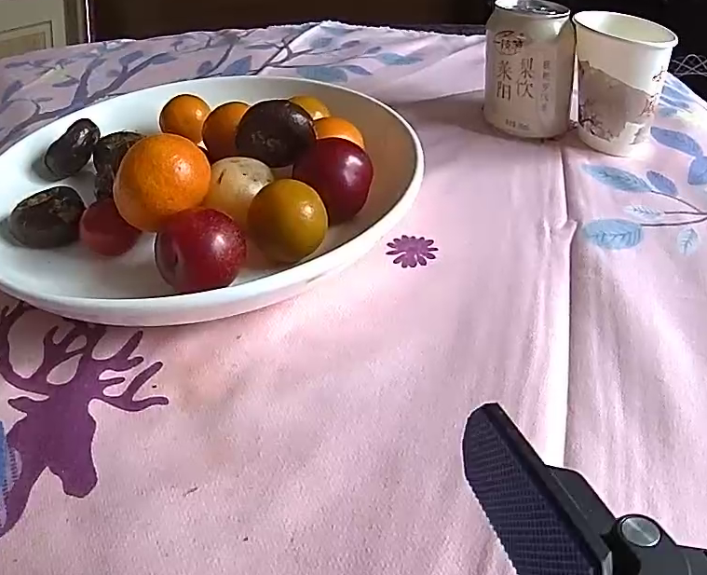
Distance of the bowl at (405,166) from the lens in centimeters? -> 29
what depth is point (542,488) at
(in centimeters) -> 9
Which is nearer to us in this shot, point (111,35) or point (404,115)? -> point (404,115)
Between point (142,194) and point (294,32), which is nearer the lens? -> point (142,194)
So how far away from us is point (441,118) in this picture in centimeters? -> 41
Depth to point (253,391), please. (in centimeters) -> 22
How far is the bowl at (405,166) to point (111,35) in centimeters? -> 113
